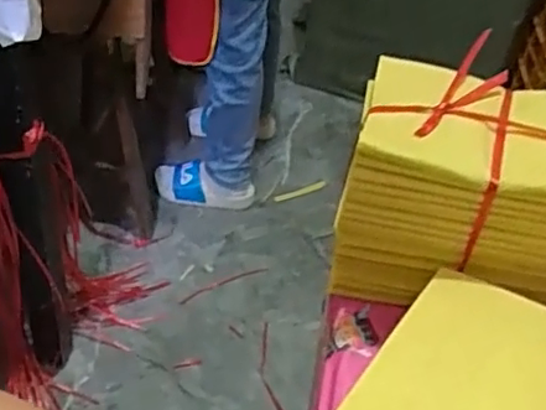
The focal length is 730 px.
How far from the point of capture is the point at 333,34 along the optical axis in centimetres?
204.5

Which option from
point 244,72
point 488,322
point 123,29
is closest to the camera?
point 488,322

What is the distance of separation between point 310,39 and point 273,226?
69.0 cm

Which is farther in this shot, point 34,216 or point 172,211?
point 172,211

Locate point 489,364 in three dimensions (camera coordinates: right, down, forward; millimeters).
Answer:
(124, 92, 439)

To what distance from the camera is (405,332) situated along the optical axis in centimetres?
44.7

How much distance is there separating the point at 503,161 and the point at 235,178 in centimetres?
115.7

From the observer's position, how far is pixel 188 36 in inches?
53.38

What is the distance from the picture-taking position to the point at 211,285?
4.878 feet

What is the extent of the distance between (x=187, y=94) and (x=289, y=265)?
501 mm

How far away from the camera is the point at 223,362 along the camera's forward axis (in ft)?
4.483

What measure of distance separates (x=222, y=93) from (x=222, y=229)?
0.329 metres

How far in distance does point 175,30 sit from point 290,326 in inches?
24.18

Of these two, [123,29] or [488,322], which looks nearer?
[488,322]

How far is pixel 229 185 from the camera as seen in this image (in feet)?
5.330

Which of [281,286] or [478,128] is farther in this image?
[281,286]

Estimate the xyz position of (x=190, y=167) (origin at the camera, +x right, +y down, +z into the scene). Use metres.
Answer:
(-0.189, -0.084, 1.646)

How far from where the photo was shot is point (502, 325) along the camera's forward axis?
0.459 m

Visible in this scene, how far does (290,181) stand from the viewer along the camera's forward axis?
175.8 centimetres

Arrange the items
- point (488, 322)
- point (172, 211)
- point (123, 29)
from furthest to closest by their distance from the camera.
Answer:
1. point (172, 211)
2. point (123, 29)
3. point (488, 322)

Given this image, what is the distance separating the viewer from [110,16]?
1252 mm

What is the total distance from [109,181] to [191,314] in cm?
40.8

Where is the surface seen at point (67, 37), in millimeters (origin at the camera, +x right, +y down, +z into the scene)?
(-372, -304, 1290)
